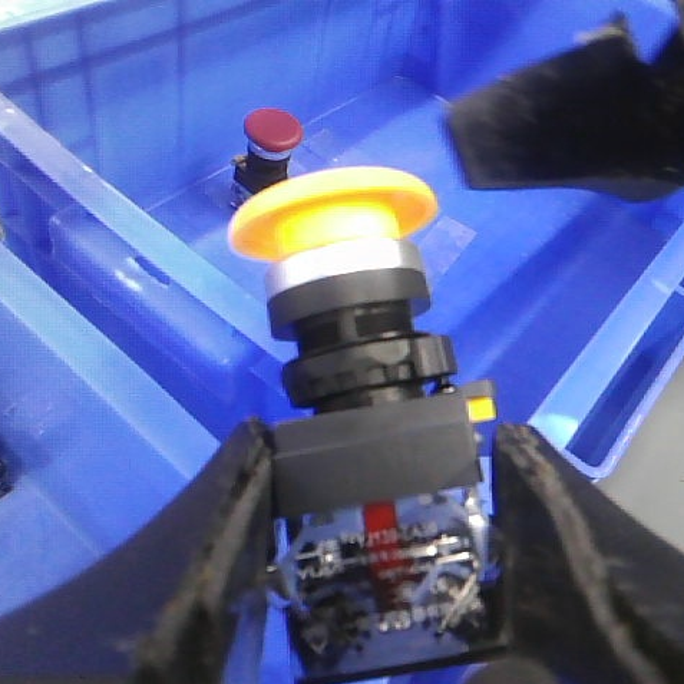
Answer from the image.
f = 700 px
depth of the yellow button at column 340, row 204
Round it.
11 centimetres.
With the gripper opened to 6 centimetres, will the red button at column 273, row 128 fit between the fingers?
Yes.
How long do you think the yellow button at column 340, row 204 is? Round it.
3 centimetres.
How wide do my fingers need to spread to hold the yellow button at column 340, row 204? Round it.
1 centimetre.
